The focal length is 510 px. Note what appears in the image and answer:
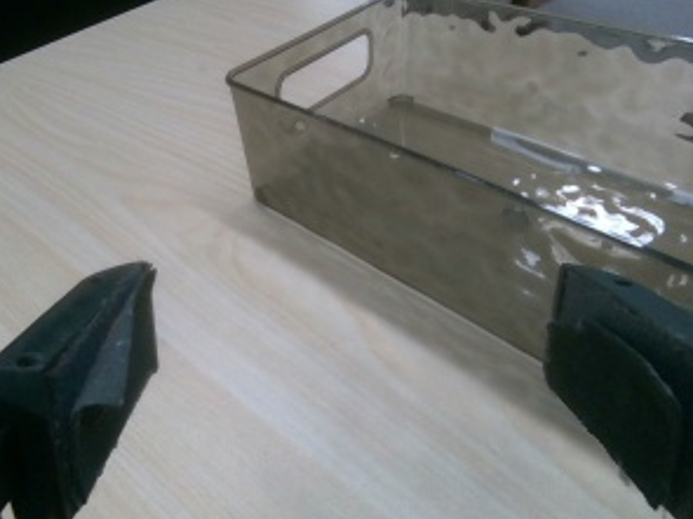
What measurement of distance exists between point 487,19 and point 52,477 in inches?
12.64

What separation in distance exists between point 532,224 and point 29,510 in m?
0.160

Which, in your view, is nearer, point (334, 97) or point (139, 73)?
point (334, 97)

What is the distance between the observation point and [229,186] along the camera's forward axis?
31.3 cm

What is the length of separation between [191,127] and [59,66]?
0.192 metres

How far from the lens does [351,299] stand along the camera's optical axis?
0.247 m

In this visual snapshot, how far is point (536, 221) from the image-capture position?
175mm

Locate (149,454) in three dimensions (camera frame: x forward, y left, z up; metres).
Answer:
(0.194, 0.077, -0.076)

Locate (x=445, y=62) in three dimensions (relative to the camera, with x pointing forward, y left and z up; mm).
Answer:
(341, -64, 130)

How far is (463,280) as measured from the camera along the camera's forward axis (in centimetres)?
22.0

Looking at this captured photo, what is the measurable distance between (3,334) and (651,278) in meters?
0.271

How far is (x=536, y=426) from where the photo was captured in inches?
7.95

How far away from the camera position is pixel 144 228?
11.30 inches

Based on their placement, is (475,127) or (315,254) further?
(475,127)

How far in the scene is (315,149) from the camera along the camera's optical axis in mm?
230

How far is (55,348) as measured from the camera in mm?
64

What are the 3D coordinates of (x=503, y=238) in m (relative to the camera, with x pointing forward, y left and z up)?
(0.189, -0.056, 0.008)

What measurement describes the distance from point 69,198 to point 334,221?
7.03 inches

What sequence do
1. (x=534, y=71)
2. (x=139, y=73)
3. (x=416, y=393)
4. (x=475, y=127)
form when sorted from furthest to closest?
(x=139, y=73) > (x=475, y=127) > (x=534, y=71) > (x=416, y=393)

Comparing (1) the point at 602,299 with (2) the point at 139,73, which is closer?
(1) the point at 602,299

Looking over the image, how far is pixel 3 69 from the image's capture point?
450 mm

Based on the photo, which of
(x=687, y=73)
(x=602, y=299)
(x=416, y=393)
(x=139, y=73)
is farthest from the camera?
(x=139, y=73)

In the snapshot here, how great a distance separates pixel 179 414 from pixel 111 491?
37 millimetres
